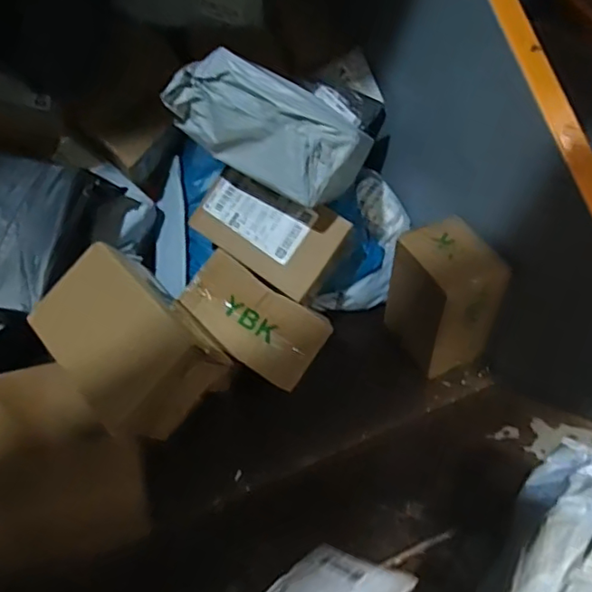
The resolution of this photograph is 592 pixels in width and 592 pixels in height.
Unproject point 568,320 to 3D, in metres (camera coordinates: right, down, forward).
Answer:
(0.347, 0.032, 0.711)

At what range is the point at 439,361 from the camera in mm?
750

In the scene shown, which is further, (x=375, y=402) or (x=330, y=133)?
(x=375, y=402)

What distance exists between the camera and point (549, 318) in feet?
2.330

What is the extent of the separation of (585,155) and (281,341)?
38.1 centimetres

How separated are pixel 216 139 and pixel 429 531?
0.448 m

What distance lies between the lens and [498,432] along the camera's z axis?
0.656 m

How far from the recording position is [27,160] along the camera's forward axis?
65.2 cm

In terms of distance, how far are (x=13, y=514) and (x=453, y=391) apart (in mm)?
533

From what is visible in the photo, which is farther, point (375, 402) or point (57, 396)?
point (375, 402)

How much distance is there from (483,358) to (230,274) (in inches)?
14.41

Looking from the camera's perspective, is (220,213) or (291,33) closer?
(220,213)

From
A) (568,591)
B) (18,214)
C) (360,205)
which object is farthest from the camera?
(360,205)

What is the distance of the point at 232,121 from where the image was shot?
572 mm

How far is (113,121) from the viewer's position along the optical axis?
781mm

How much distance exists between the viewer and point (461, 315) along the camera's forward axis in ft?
2.281

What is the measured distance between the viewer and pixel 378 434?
70.5 centimetres

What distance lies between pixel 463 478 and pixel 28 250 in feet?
1.739

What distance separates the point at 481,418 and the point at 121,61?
0.655 meters

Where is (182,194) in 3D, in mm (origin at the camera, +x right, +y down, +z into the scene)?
(-160, -144, 802)

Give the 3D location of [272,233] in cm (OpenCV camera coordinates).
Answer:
(-2.9, -7.5, 68.1)

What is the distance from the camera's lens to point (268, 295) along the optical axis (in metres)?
0.671

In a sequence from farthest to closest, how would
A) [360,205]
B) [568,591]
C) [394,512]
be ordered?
[360,205] → [394,512] → [568,591]
